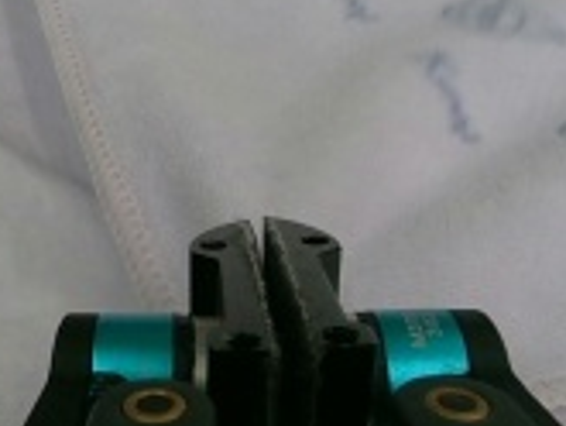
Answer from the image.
The hem @ x=132, y=221 closer than 80 mm to the lens?
Options: Yes | No
No

Between the point at x=348, y=39 and the point at x=111, y=276, which is nearer the lens?
Options: the point at x=111, y=276 | the point at x=348, y=39
the point at x=111, y=276

From the camera, how far is the point at x=200, y=42?
Options: 129 mm | 200 mm | 479 mm | 310 mm
200 mm

Could you estimate how far the point at x=255, y=328 is from the camera?
Options: 83 mm | 51 mm
83 mm

The hem @ x=132, y=221 to the point at x=255, y=328, how far?
Options: 86 mm | 164 mm | 312 mm
86 mm

